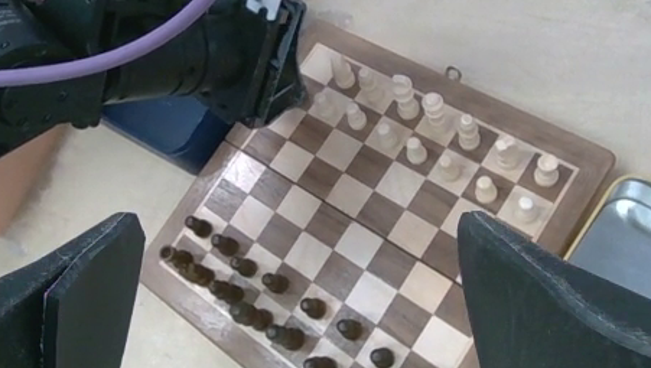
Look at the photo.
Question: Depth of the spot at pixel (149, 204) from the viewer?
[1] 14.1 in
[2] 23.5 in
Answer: [2]

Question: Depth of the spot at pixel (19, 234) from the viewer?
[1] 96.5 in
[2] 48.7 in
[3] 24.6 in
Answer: [3]

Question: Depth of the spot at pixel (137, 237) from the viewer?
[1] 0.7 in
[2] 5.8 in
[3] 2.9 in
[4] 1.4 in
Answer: [2]

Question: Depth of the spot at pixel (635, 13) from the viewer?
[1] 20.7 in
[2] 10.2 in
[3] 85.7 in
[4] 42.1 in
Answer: [1]

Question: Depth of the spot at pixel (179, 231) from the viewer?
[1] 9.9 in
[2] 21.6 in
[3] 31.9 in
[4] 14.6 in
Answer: [2]

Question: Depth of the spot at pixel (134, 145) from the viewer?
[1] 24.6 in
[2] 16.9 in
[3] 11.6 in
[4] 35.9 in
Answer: [1]

